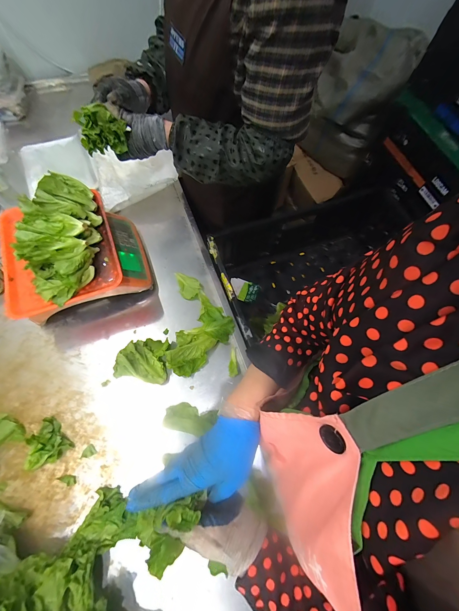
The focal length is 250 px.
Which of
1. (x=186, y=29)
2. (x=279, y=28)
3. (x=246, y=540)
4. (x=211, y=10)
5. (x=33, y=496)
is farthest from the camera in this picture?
(x=33, y=496)

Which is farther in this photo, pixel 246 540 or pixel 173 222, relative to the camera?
pixel 173 222

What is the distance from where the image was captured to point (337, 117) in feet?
3.322

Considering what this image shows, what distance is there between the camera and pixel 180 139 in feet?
1.578

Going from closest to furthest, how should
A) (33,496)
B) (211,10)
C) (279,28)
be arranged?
(279,28) < (211,10) < (33,496)

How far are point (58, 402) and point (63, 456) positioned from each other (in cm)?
10.9

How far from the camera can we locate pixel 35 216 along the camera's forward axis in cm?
50.5

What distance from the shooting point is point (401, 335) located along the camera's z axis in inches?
7.03

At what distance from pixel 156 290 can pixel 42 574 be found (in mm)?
538

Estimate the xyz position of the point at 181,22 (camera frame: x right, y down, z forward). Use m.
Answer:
(-0.083, -0.495, 0.442)

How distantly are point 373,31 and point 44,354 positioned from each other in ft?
4.473

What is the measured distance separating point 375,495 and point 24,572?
0.556 m

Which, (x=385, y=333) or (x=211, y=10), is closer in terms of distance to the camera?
(x=385, y=333)

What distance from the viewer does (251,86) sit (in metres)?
0.413

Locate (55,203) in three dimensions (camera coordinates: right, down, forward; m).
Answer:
(-0.366, -0.215, 0.531)

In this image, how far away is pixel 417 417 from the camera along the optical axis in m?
0.158

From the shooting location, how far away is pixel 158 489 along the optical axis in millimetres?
312

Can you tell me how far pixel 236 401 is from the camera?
0.357 m

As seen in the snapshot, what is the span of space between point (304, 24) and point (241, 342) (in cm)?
54.3

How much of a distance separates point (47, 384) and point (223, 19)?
0.756m

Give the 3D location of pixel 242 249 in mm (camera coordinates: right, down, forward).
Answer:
(44, -186, 831)

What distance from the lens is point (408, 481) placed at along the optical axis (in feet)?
0.552
